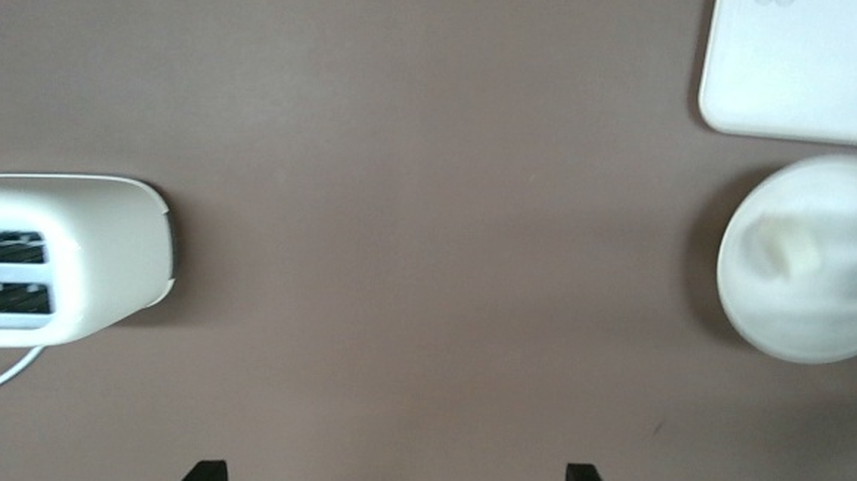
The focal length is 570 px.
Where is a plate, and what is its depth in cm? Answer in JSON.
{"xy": [826, 304], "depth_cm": 60.4}
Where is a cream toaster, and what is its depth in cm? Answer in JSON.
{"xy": [53, 258], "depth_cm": 44.6}
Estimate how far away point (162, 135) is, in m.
0.579
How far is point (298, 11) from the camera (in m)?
0.550
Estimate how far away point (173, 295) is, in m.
0.618
